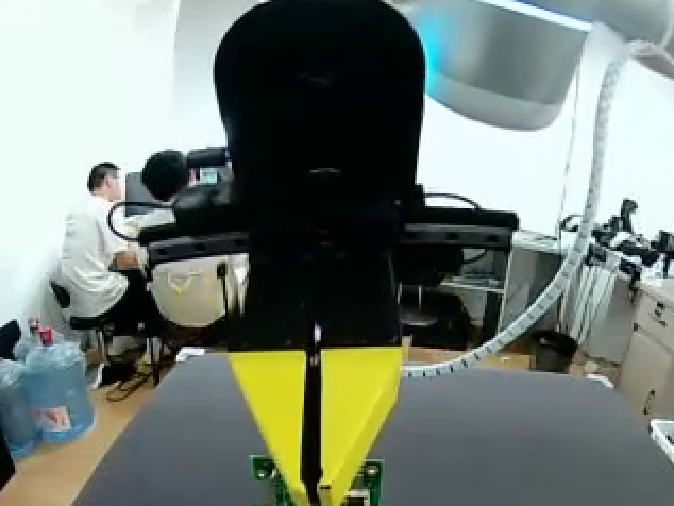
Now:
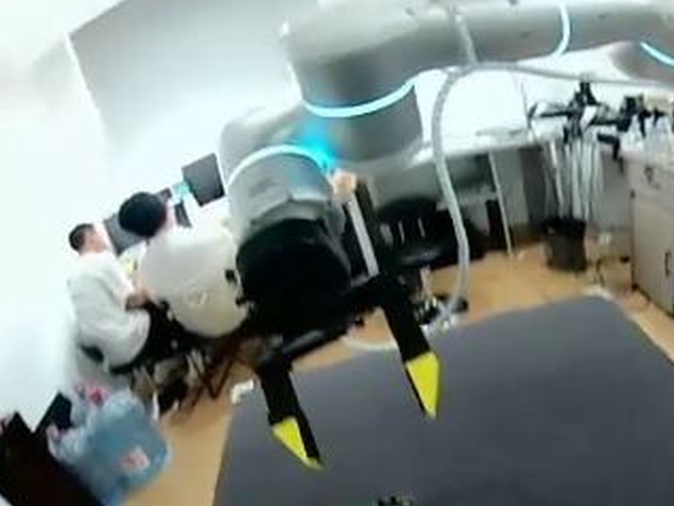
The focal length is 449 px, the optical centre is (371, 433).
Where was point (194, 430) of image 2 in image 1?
[124, 411]
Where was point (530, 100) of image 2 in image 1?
[566, 213]
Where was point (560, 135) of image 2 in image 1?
[584, 253]
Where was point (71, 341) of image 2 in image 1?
[46, 275]
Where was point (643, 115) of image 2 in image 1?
[671, 256]
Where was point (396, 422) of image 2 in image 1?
hidden
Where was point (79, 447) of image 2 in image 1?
[9, 380]
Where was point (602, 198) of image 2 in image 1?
[602, 326]
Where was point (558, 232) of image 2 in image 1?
[549, 345]
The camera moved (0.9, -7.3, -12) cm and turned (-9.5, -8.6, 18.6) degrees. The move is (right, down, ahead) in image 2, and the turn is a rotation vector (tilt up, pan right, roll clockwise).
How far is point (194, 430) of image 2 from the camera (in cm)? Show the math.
Match in image 1: (124, 411)
Lens distortion: too large to triangulate
Depth by eye ≈ 215.6 cm
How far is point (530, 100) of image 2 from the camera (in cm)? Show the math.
Match in image 1: (566, 213)
Lens distortion: too large to triangulate
Depth by eye ≈ 212.6 cm
